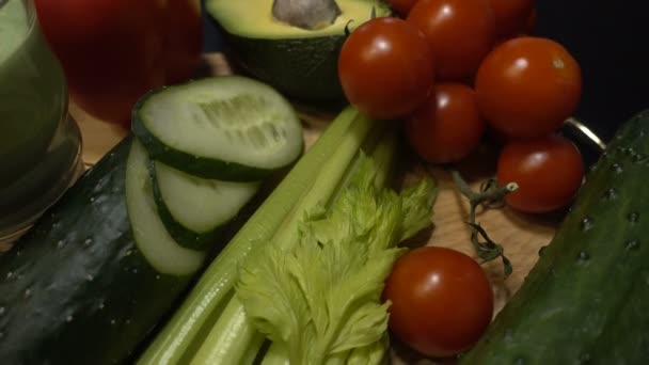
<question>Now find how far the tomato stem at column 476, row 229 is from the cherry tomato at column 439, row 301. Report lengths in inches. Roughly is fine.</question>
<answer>approx. 1 in</answer>
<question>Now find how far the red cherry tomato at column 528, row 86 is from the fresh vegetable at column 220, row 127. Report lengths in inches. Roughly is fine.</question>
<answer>approx. 4 in</answer>
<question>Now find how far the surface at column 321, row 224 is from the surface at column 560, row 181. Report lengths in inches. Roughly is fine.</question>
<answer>approx. 3 in</answer>
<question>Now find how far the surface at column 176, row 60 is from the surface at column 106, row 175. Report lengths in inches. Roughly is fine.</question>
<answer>approx. 3 in</answer>
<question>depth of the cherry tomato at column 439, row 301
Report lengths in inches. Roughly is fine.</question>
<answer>approx. 12 in</answer>
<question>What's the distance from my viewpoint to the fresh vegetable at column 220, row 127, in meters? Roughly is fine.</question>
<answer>approx. 0.33 m</answer>
